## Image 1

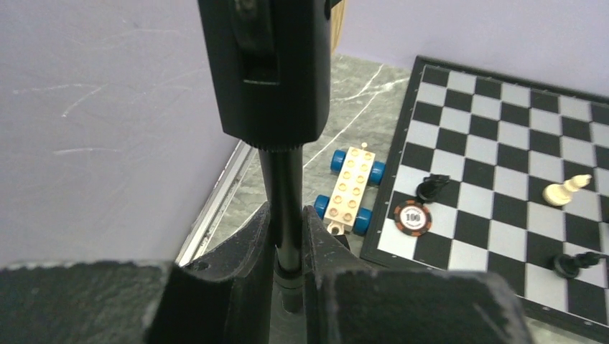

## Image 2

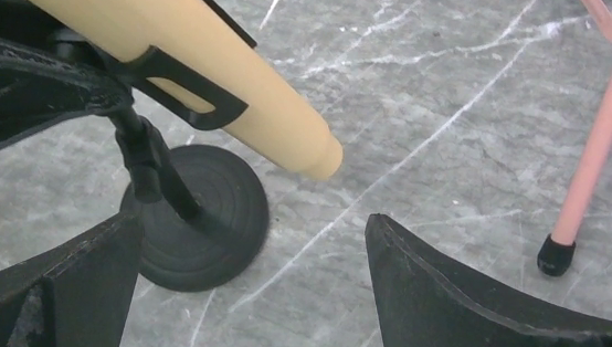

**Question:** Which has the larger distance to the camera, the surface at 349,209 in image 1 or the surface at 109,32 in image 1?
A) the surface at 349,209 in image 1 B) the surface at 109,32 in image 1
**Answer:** A

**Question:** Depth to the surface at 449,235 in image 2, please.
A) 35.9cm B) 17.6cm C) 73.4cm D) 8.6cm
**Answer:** A

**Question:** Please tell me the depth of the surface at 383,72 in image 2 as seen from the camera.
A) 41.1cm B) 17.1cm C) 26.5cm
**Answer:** A

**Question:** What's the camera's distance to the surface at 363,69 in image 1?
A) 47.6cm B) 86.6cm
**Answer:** A

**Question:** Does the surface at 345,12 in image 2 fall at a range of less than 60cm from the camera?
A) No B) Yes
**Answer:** B

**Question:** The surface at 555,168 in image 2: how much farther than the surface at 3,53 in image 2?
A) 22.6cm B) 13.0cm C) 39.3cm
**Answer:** A

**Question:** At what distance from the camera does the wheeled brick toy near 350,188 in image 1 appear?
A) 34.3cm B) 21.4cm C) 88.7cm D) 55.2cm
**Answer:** A

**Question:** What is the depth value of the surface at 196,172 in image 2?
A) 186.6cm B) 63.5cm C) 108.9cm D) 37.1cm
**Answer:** D

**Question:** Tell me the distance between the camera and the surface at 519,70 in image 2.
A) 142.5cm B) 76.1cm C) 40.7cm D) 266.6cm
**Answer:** C

